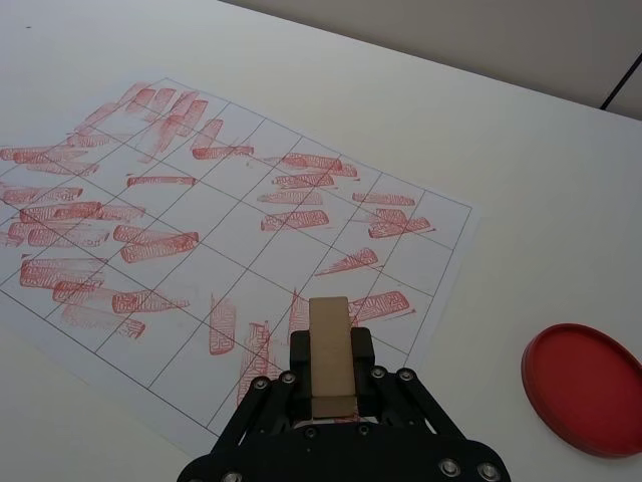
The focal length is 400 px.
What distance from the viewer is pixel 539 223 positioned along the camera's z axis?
27.1 cm

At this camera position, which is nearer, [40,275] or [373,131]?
[40,275]

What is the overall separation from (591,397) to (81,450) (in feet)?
0.781

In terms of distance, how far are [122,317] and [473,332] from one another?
0.186 m

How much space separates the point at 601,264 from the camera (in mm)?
256

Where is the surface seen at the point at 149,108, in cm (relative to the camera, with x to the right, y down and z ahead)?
(-12.8, -10.0, 29.7)

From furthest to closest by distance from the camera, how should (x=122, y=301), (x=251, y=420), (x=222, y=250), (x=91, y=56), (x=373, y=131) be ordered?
(x=91, y=56)
(x=373, y=131)
(x=222, y=250)
(x=122, y=301)
(x=251, y=420)

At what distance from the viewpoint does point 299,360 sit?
0.514 ft

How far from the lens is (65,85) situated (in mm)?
304

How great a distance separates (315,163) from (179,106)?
0.117 meters

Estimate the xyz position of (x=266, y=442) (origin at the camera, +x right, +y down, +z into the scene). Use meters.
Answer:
(-0.015, 0.058, 0.113)

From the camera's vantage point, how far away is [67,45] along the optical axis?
33.6cm

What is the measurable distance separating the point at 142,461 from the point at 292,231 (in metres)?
0.138

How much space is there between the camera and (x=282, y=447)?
0.112 meters

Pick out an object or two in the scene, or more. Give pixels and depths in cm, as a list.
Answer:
- stamp [330,336]: 16.5 cm

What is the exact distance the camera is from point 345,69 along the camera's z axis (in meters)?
0.353

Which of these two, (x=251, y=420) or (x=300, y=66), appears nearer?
(x=251, y=420)

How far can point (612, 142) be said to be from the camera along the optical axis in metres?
0.335
